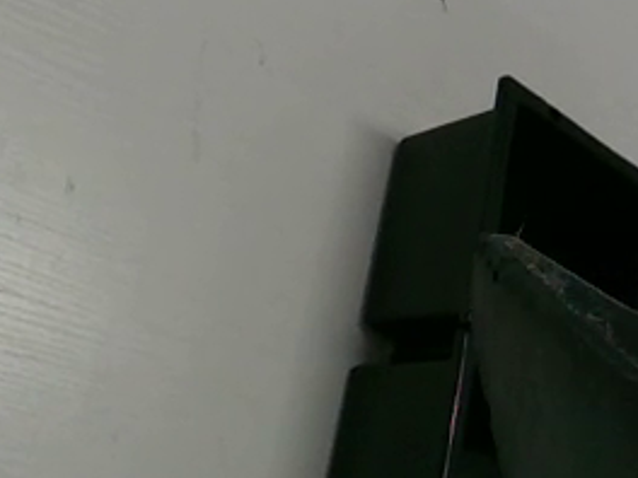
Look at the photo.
- deeper object, the point at (x=600, y=102) vs the point at (x=409, y=191): the point at (x=600, y=102)
- the point at (x=494, y=315) or the point at (x=404, y=242) in front: the point at (x=494, y=315)
- the point at (x=269, y=377) → the point at (x=97, y=324) length: 8.6cm
- the point at (x=97, y=324) depth (from camera): 37.6cm
- the point at (x=269, y=377) camera range: 42.4cm
- depth at the point at (x=445, y=276): 41.4cm
